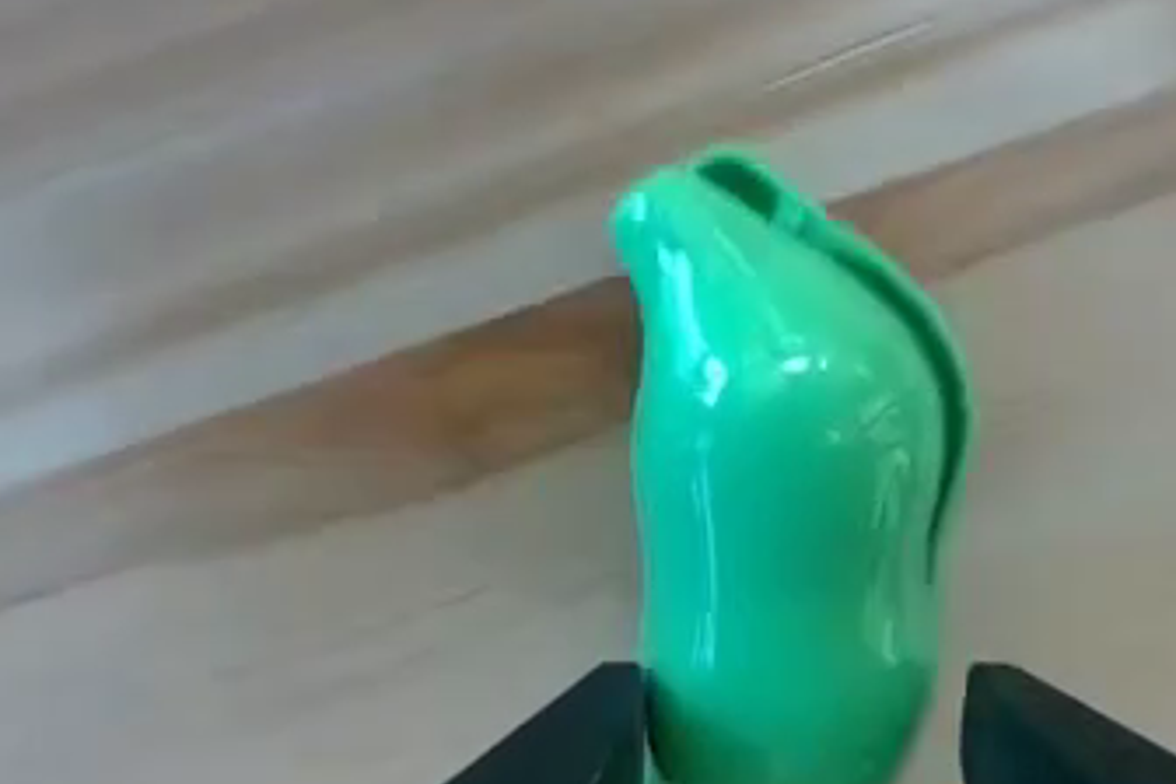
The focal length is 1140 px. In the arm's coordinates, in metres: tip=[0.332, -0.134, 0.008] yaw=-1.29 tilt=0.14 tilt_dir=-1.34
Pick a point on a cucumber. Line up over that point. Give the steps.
Cucumber: at (785, 642)
Going straight down, the gripper lands at: (826, 724)
Offset right in the picture ≈ -0.006 m
Offset up in the picture ≈ 0.013 m
Picture right, in the arm's axes = (cos(yaw), sin(yaw)) = (cos(-1.29), sin(-1.29)) = (0.277, -0.961)
Picture up, in the arm's axes = (-sin(yaw), cos(yaw)) = (0.961, 0.277)
Move = offset right × picture right + offset up × picture up = -0.006 × (0.277, -0.961) + 0.013 × (0.961, 0.277) = (0.011, 0.009) m
Goal = tip + move = (0.332, -0.134) + (0.011, 0.009) = (0.343, -0.125) m
Length of the move = √(0.011² + 0.009²) = 0.014 m
Lined up already (within 0.02 m)? 0.014 < 0.02, so yes
